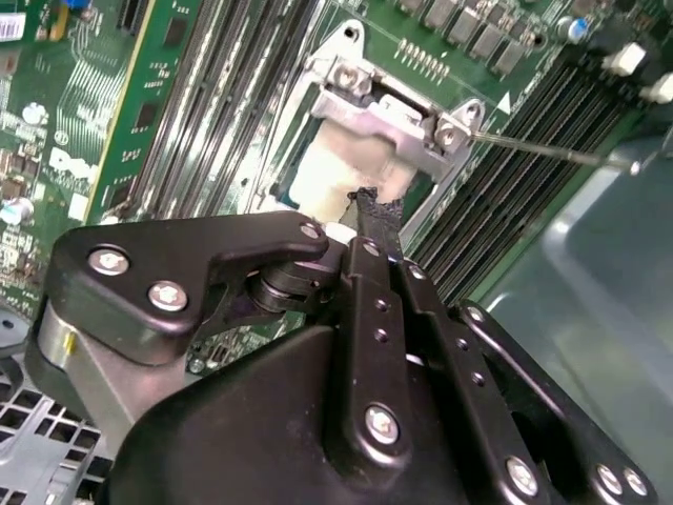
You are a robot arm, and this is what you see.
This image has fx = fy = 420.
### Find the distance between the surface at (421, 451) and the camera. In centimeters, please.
7.0

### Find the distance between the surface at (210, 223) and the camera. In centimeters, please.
9.5

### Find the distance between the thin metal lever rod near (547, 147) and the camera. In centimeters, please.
17.1

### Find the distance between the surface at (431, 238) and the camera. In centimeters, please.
19.1

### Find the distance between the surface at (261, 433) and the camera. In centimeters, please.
6.0

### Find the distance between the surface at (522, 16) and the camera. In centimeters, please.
14.8

